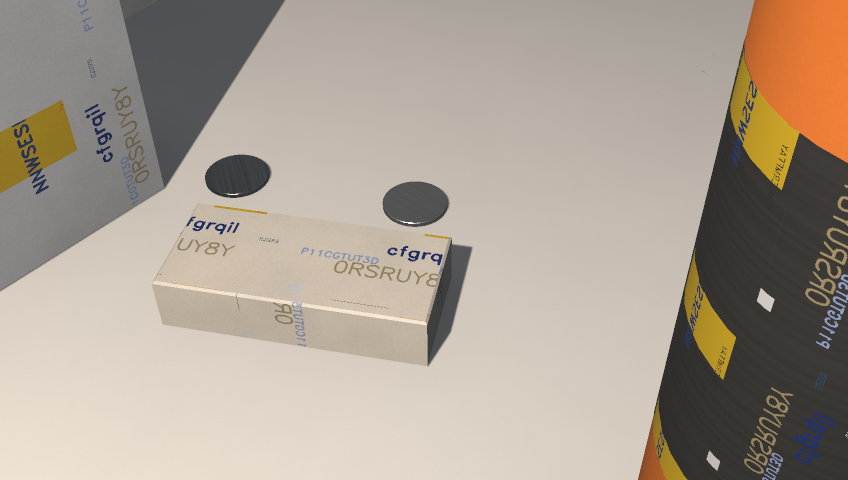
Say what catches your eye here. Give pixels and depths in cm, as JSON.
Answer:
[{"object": "coin", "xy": [237, 176], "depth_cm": 38.9}]

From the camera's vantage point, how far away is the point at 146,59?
0.457m

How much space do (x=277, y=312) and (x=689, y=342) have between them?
5.73 inches

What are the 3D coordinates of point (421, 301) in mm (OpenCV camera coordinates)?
(-1, 19, 312)

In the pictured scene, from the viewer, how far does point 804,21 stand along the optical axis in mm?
153

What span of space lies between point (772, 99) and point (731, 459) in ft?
0.277

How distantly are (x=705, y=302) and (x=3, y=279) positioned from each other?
0.816 ft

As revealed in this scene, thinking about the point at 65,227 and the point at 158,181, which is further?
the point at 158,181

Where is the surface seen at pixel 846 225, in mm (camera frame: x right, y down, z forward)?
(69, -2, 161)

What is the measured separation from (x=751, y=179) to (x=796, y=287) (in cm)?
2.1

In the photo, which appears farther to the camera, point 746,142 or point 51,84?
point 51,84

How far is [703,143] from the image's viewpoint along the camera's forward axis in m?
0.406

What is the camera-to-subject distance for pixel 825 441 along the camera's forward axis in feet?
0.624

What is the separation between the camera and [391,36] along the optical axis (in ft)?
1.542

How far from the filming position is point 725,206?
189 millimetres

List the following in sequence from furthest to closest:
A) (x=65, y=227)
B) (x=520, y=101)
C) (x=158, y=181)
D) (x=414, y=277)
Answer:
(x=520, y=101), (x=158, y=181), (x=65, y=227), (x=414, y=277)

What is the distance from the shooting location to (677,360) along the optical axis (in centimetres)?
22.5

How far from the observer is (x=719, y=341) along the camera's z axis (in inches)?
7.90
